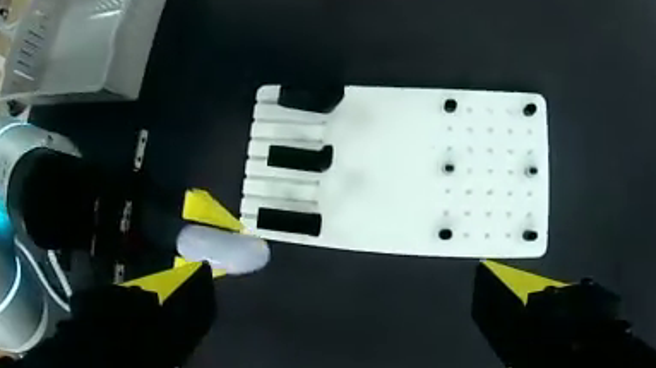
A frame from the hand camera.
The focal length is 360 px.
Sweeping sideways from the photo's centre, which direction gets you to the case at (225,242) before you hit the edge, right or left? Left
Mirror this picture across its horizontal midline: is the case at (225,242) now left or right of centre? Left
Someone sharing the camera's viewpoint is told to glance toward the board at (480,172). With 12 o'clock straight ahead, should they glance nearer 3 o'clock or 9 o'clock? 3 o'clock
